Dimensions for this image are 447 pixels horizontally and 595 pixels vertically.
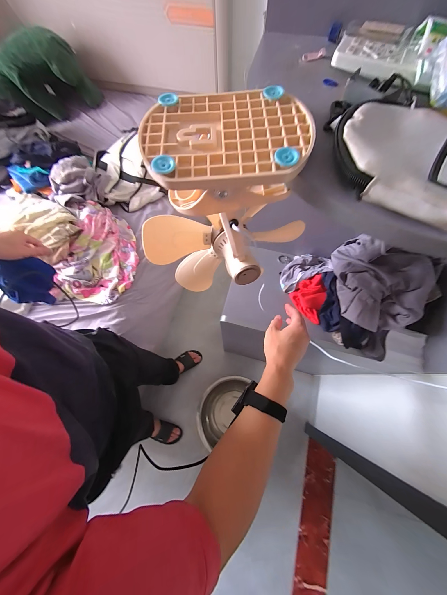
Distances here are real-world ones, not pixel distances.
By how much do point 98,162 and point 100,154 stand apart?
46 mm

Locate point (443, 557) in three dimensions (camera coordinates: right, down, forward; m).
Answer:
(1.140, 1.345, 1.088)

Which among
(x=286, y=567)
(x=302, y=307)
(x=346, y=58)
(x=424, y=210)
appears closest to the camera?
(x=424, y=210)

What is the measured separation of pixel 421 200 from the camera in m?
0.147

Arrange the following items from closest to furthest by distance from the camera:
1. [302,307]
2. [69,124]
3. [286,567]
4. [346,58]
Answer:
[346,58] → [302,307] → [286,567] → [69,124]

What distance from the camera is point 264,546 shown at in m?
0.923

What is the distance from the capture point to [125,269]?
35.00 inches

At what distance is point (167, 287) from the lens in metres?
1.068

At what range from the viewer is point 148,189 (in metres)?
1.009

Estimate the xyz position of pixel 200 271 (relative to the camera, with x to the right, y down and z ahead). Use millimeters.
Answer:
(-54, -61, 485)

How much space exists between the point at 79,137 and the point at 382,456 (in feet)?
6.460

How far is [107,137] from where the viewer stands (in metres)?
1.194

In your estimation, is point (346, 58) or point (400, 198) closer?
point (400, 198)

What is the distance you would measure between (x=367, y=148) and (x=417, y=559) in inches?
77.28

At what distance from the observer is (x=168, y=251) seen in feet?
1.322

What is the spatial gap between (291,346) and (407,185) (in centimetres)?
28.2

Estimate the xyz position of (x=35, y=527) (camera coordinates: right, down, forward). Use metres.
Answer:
(-0.140, 0.171, 0.157)

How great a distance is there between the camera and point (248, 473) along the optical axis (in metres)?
0.270

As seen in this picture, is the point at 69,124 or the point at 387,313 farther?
the point at 69,124

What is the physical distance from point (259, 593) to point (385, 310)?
1.228m

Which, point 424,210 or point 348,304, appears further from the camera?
point 348,304

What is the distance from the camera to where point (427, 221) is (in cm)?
15.2

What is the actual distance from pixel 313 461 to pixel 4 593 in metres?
1.275
